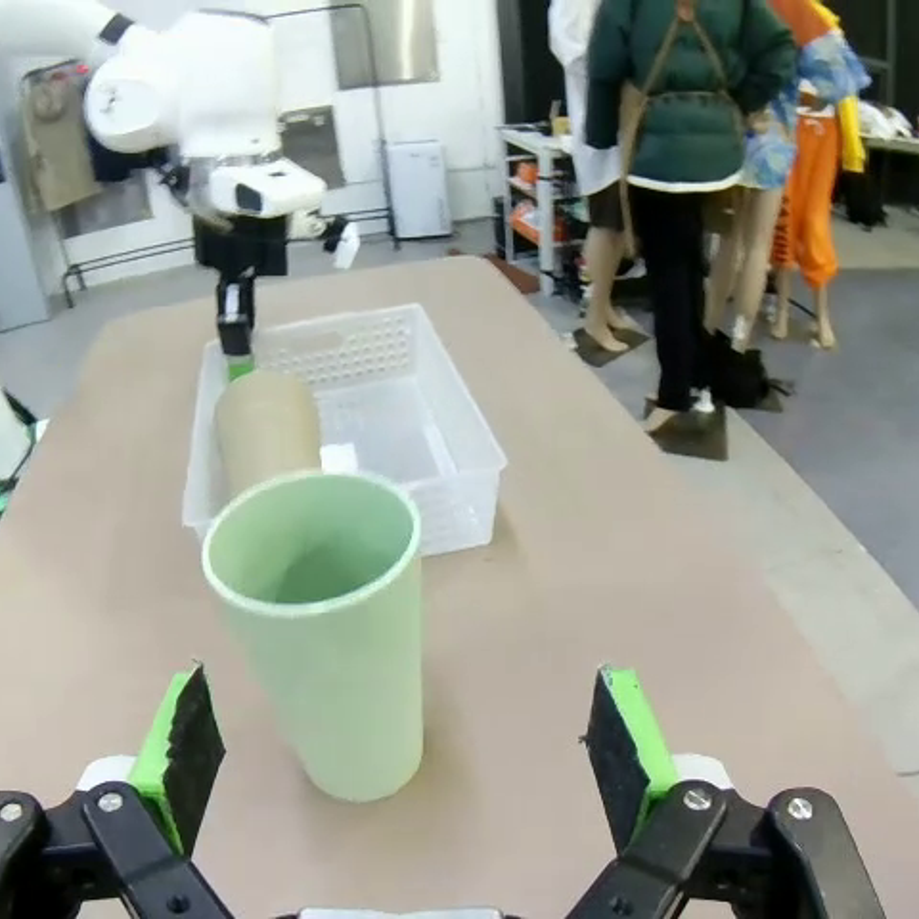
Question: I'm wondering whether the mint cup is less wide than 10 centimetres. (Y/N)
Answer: Y

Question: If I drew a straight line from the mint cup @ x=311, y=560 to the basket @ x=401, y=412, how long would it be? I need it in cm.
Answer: 35.1 centimetres

